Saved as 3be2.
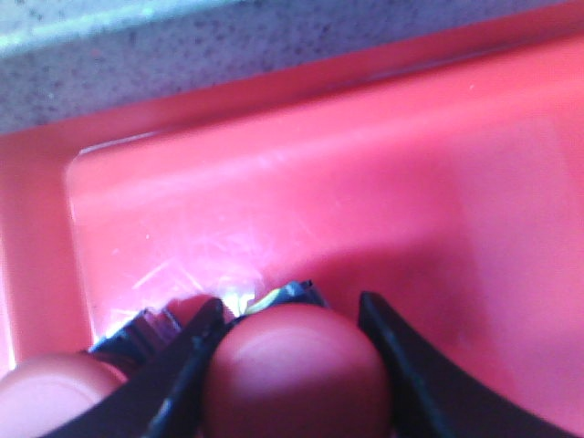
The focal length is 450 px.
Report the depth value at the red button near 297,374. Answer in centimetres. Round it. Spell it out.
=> Eight centimetres
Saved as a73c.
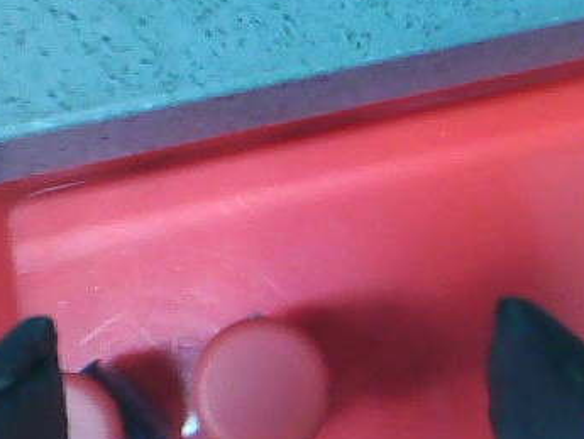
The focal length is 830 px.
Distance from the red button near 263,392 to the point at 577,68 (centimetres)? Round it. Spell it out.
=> Seventeen centimetres
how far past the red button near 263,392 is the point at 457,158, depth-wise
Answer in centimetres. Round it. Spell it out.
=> Nine centimetres
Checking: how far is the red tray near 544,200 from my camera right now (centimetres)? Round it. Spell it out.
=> Thirty-two centimetres
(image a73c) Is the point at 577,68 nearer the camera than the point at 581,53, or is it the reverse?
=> The point at 581,53
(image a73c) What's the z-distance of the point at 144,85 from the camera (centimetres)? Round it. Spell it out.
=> Twenty-three centimetres
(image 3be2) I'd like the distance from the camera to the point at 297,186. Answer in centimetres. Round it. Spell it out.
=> Eighteen centimetres
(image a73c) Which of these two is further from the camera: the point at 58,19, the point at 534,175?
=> The point at 534,175
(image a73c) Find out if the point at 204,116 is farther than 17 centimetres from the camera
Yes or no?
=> Yes
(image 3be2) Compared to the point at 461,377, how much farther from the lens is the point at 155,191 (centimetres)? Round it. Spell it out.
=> Eleven centimetres
